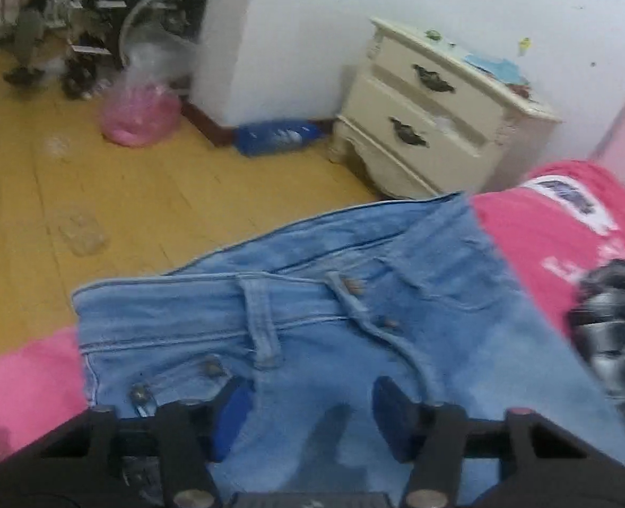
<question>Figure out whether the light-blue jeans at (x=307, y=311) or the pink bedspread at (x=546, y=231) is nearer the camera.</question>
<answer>The light-blue jeans, it seems.</answer>
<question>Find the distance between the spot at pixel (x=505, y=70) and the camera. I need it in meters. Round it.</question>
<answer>Approximately 1.02 m.</answer>
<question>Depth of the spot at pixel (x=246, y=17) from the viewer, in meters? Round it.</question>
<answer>1.08 m, roughly.</answer>
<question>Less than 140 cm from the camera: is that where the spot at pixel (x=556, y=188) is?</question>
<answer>yes</answer>
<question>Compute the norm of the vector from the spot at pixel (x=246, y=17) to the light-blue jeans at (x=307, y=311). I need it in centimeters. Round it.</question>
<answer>Somewhere around 116 cm.</answer>
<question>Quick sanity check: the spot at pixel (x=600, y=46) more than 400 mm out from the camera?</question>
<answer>yes</answer>
